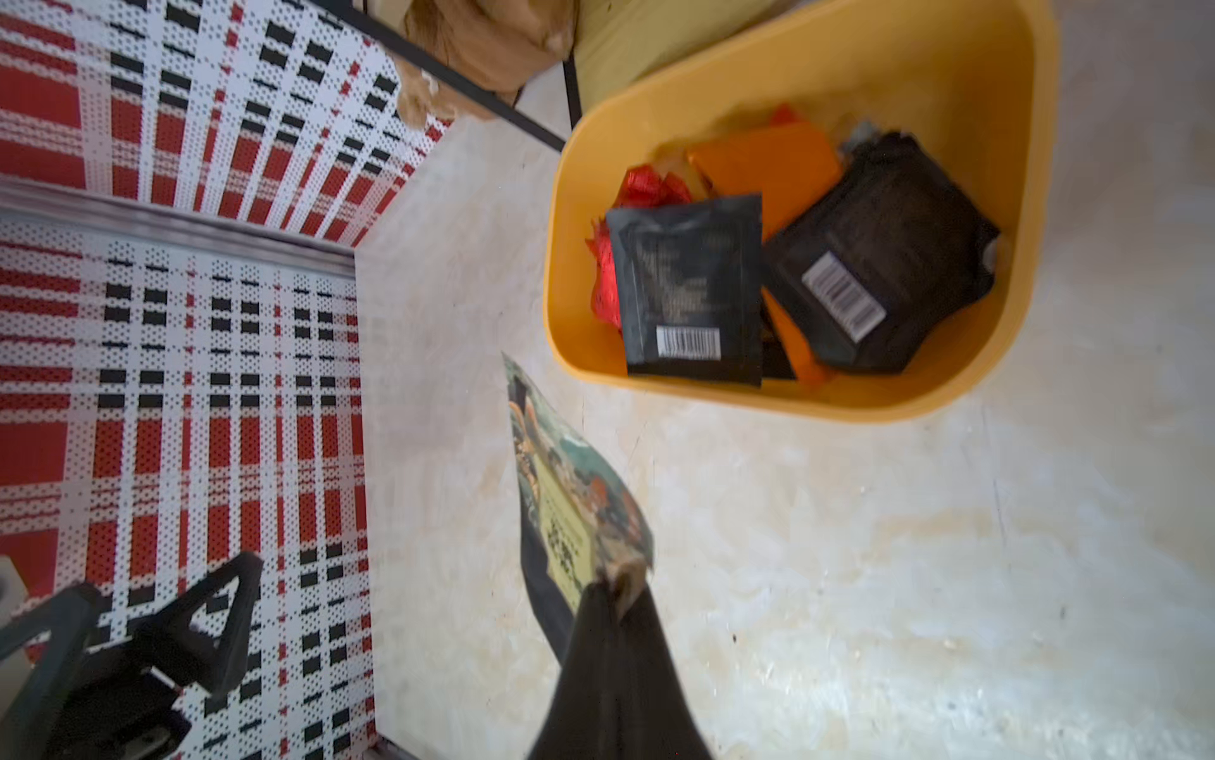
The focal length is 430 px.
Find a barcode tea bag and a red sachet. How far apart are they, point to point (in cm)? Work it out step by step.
Barcode tea bag: pixel (685, 251), depth: about 21.1 cm
Red sachet: pixel (647, 191), depth: about 26.8 cm
Offset across the image: about 5.2 cm
Depth offset = 26.8 - 21.1 = 5.7 cm
Total distance = sqrt(offset across the image^2 + depth offset^2) = sqrt(5.2^2 + 5.7^2) = 7.7 cm
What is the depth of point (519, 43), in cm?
33.9
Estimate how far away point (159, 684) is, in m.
0.27
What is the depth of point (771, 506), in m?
0.25
